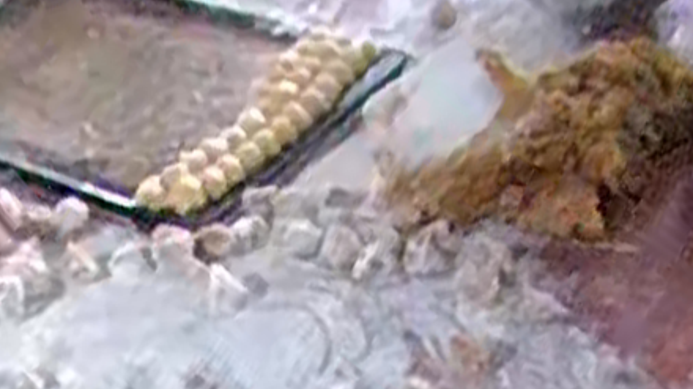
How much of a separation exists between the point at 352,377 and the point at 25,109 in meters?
0.511

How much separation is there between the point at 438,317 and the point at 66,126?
0.426m

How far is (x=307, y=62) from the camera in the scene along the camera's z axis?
1.162m

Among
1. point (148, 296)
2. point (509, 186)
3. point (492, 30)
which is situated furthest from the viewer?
point (492, 30)

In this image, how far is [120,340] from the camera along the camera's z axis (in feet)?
2.924

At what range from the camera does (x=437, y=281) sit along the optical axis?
929 mm

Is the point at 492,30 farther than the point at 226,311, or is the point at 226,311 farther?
the point at 492,30

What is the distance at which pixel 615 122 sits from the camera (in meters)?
1.014

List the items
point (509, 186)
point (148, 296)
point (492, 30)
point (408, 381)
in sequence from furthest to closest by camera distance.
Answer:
point (492, 30), point (509, 186), point (148, 296), point (408, 381)

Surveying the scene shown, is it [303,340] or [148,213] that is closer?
[303,340]

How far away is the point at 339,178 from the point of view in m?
1.018

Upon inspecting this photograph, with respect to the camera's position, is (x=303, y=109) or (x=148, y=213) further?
(x=303, y=109)

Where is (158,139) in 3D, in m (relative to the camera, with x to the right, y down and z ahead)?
(-0.163, -0.048, 1.096)

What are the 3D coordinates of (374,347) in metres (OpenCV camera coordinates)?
(0.020, 0.110, 0.889)

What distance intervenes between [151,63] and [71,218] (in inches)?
11.46

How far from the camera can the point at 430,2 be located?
1309 millimetres

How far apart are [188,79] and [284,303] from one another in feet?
1.088

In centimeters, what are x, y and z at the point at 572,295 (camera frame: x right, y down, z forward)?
(16.8, 7.5, 91.2)

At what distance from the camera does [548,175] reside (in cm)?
100.7

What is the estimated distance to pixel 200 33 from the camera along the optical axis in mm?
1269

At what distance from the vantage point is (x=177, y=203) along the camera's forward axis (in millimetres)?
989

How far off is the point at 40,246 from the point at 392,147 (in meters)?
0.287

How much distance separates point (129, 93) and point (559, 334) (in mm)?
509
